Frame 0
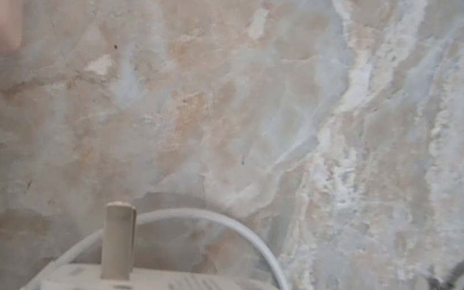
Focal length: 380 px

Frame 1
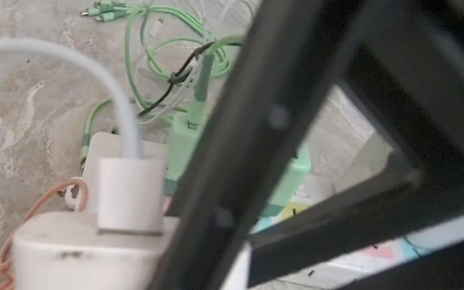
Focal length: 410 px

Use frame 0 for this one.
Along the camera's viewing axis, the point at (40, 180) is 10.0 cm out.
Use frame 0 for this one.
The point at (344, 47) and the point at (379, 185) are 4.5 cm apart.
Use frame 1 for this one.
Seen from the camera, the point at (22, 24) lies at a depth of 42.5 cm.
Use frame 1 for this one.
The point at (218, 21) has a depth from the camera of 55.0 cm.
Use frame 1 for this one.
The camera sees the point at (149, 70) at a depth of 43.3 cm.
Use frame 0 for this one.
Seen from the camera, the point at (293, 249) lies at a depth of 12.7 cm.
